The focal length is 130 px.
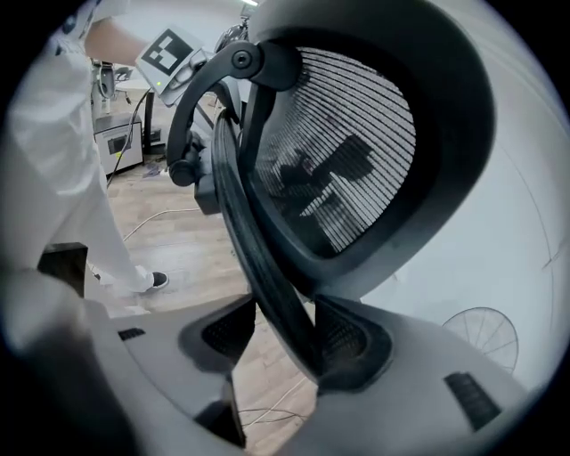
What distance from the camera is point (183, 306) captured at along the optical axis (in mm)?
660

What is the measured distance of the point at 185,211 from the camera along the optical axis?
3.277 feet

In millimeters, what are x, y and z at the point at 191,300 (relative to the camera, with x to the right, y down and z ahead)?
(-626, 481, 707)

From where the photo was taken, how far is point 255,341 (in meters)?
0.766

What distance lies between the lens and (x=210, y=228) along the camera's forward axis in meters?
1.062

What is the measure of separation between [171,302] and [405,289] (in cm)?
153.2

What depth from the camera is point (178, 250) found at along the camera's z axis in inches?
32.31

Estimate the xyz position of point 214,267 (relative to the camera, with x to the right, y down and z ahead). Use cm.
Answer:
(-54.2, 30.2, 91.4)

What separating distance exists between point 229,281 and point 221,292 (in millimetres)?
99

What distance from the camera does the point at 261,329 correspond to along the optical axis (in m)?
0.835

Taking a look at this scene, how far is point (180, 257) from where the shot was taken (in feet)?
2.642

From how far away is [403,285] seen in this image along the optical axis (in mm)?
668

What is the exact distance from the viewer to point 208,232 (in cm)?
103.2

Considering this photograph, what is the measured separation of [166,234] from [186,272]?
0.340m

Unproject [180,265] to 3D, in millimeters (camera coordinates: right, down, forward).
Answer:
(-744, 269, 779)

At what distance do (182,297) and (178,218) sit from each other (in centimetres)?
62.6
